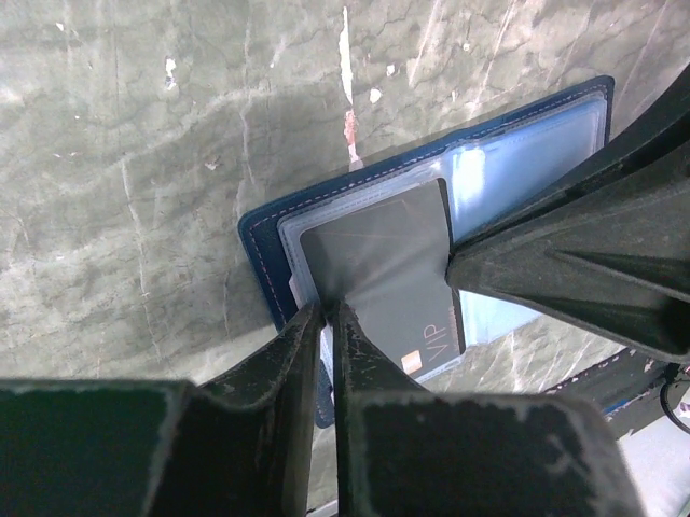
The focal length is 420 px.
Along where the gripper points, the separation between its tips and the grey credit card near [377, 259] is sixteen millimetres.
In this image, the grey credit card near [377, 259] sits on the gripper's right.
